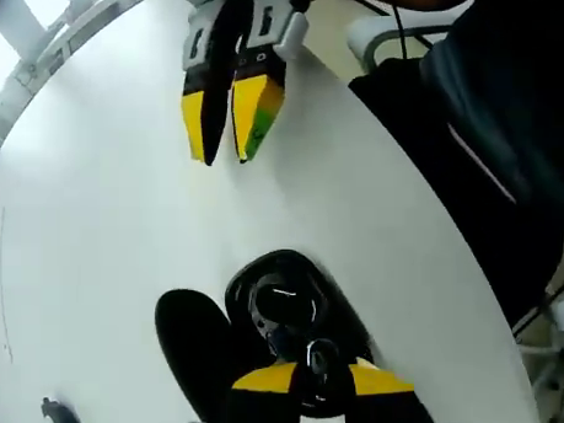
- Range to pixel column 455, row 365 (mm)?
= 110
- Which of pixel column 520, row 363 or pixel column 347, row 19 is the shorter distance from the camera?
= pixel column 520, row 363
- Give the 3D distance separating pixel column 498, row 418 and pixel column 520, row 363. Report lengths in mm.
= 44
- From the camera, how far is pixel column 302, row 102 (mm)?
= 193
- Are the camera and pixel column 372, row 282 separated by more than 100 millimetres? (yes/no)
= Yes.
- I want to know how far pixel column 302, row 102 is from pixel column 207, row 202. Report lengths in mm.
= 105
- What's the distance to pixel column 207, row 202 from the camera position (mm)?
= 176
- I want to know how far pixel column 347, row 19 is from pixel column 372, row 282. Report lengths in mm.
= 1918
